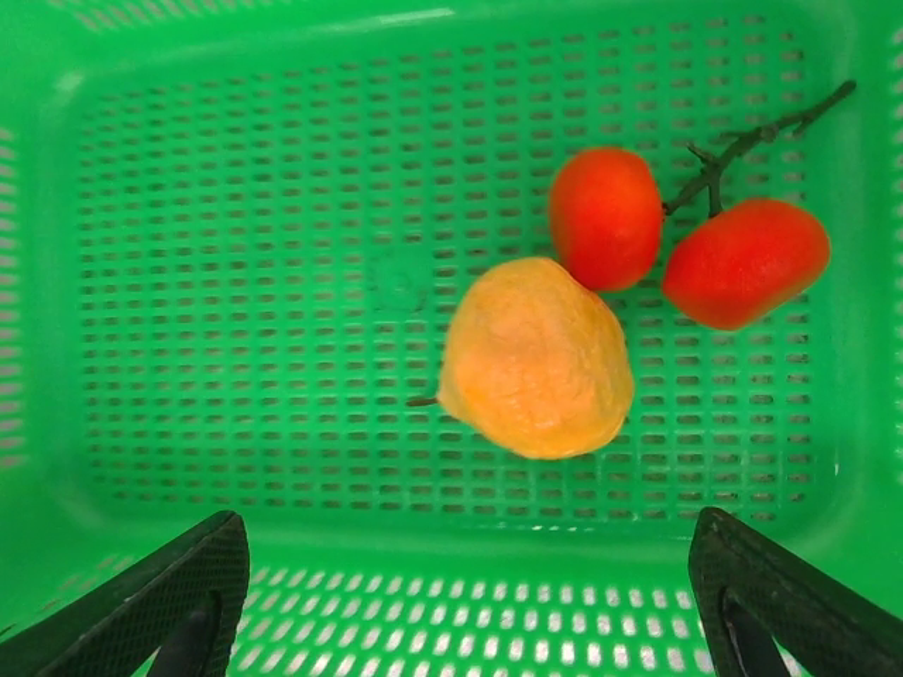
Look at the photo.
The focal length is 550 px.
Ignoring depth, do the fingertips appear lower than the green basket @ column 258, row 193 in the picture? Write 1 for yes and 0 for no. 1.
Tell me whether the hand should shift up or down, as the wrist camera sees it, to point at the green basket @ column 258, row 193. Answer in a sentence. For the jaws to point directly at the green basket, the camera frame direction is up.
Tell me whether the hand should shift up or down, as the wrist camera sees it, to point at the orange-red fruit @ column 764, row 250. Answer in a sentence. For the jaws to point directly at the orange-red fruit @ column 764, row 250, the camera frame direction is up.
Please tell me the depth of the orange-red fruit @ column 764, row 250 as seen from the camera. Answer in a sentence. Looking through the camera, the orange-red fruit @ column 764, row 250 is about 148 millimetres away.
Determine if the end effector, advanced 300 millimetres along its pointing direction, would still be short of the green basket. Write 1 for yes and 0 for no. 0
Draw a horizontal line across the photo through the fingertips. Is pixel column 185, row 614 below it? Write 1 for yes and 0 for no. 1.
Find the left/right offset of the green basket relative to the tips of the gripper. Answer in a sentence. The lateral offset of the green basket from the gripper fingertips is 81 millimetres left.
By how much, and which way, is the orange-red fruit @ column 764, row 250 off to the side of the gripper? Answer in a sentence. Measured left/right from the fingertips, the orange-red fruit @ column 764, row 250 sits 80 millimetres right.
